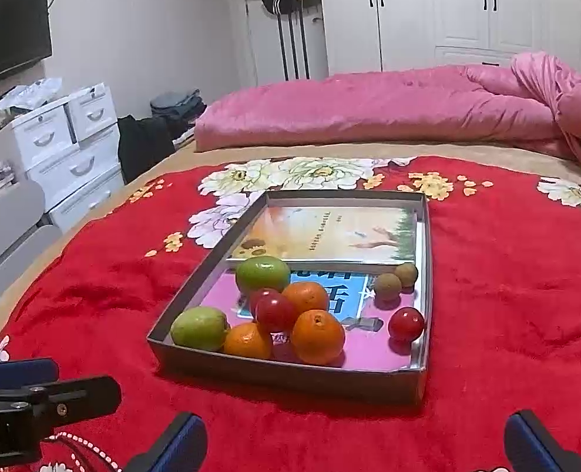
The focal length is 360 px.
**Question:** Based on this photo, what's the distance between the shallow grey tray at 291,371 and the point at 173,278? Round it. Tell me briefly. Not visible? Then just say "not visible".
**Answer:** roughly 23 centimetres

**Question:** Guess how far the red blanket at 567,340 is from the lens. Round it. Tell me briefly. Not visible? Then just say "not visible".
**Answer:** Estimated at 23 centimetres.

